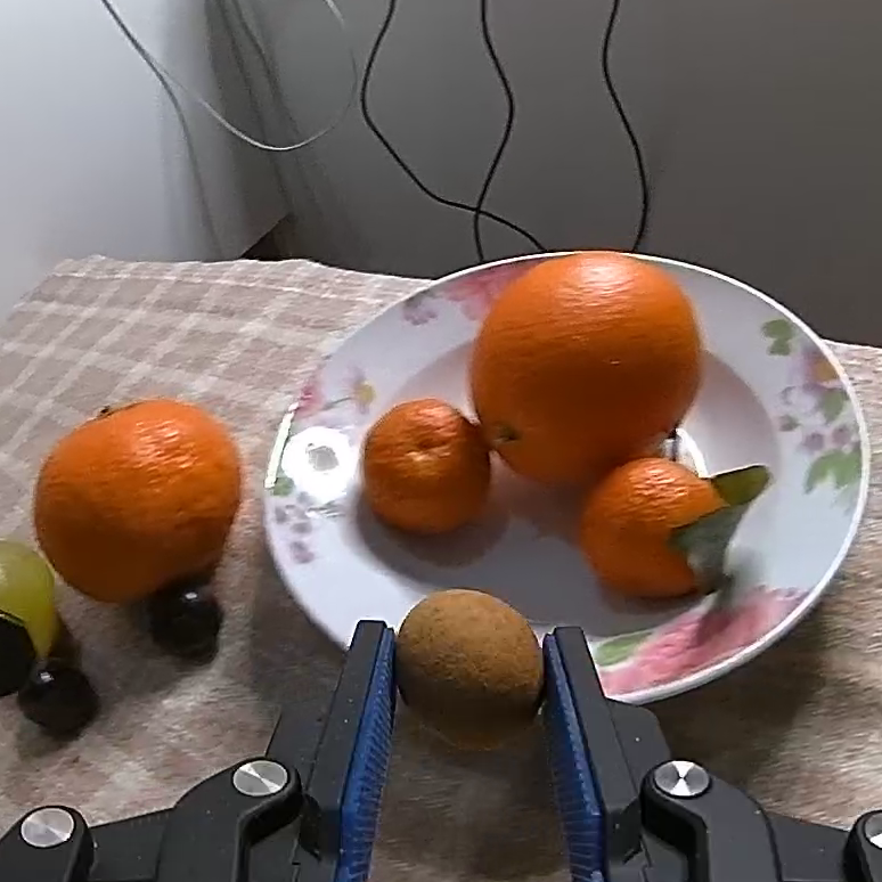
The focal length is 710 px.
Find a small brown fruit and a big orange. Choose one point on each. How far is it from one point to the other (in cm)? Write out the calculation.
Small brown fruit: at (471, 666), depth ≈ 10.9 cm
Big orange: at (585, 362), depth ≈ 17.7 cm
Gap across the image ≈ 6.6 cm
Depth gap = 17.7 - 10.9 = 6.8 cm
Distance = sqrt(gap across the image^2 + depth gap^2) = sqrt(6.6^2 + 6.8^2) = 9.5 cm
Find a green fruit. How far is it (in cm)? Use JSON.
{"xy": [9, 578], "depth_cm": 12.8}
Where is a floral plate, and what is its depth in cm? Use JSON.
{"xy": [775, 399], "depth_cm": 20.6}
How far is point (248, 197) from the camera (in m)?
0.66
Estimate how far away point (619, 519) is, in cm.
17.3
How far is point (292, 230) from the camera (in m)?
0.73
